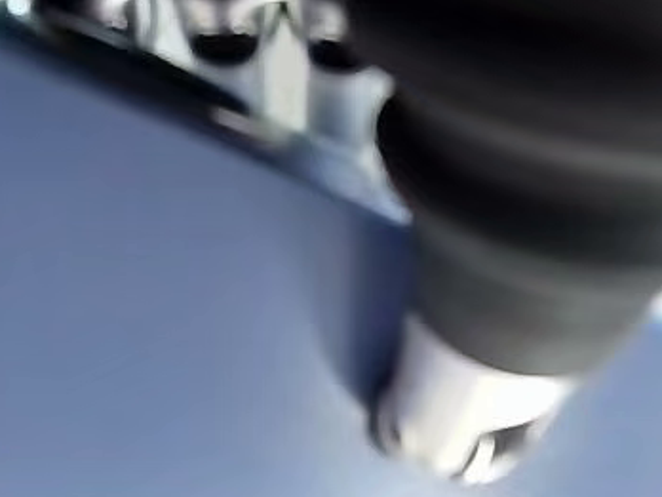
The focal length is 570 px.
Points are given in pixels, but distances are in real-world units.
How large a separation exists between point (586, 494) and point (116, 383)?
101mm

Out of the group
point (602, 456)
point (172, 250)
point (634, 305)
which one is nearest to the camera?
point (634, 305)

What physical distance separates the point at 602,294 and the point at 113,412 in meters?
0.079

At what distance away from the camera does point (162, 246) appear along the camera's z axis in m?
0.085

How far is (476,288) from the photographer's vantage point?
69mm

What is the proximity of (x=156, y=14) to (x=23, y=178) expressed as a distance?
0.094 ft

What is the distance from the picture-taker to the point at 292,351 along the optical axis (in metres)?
0.095

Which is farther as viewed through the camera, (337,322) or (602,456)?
(602,456)

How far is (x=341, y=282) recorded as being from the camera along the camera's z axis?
0.090 m

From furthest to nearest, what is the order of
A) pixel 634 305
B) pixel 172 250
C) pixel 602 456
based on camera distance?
pixel 602 456 → pixel 172 250 → pixel 634 305

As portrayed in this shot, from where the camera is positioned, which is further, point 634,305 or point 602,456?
point 602,456

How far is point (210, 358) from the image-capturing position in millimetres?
95

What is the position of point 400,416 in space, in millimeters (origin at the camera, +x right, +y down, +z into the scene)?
(11, 27, 92)

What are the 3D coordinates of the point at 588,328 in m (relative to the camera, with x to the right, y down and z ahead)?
(0.031, 0.009, 0.068)

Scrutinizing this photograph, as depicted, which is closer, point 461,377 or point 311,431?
point 461,377

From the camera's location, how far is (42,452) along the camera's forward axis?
99 millimetres

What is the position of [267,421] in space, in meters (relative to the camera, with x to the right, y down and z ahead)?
(-0.012, 0.031, 0.102)

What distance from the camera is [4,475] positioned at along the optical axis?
0.328ft

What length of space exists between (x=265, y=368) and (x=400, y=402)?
23mm

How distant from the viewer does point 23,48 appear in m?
0.074

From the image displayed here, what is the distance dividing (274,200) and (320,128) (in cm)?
4.1

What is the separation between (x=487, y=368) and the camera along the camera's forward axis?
0.244 ft
